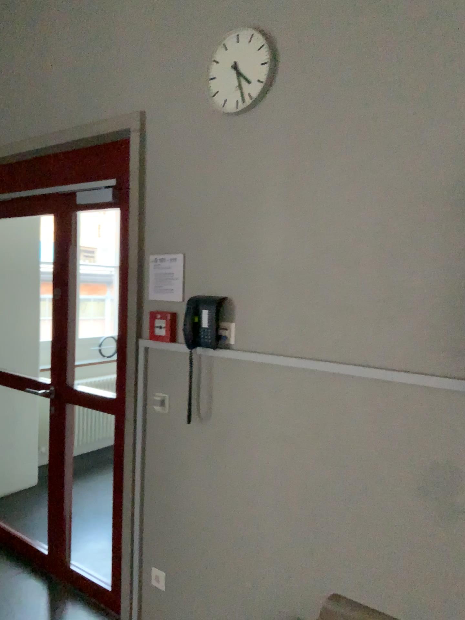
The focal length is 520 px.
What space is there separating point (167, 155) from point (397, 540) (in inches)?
69.5

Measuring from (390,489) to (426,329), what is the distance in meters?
0.54

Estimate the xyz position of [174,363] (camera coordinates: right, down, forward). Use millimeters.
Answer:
(-253, 266, 2295)

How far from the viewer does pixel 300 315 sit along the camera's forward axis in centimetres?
190

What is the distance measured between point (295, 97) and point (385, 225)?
1.97ft

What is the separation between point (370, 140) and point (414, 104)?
169 millimetres

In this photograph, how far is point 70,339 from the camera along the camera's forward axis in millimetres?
2916

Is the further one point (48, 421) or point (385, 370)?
point (48, 421)

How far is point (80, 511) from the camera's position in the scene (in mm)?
3742

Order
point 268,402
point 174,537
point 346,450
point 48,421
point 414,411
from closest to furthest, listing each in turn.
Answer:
point 414,411
point 346,450
point 268,402
point 174,537
point 48,421

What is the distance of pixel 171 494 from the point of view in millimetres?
2326

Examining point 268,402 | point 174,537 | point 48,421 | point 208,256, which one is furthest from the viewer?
point 48,421

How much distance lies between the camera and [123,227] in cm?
245

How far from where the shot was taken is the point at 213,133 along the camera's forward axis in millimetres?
2143

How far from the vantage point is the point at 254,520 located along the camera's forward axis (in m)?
2.05

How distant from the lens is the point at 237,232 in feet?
6.80

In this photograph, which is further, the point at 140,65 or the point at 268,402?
the point at 140,65

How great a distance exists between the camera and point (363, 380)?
1.76 m

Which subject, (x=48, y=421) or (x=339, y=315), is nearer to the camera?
(x=339, y=315)

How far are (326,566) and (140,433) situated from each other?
103 centimetres

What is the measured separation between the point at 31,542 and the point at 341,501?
218 centimetres

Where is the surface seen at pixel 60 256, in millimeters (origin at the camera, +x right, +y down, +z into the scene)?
(-955, -260, 2895)

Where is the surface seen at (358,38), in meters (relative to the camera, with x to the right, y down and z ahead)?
(0.43, -0.89, 1.74)
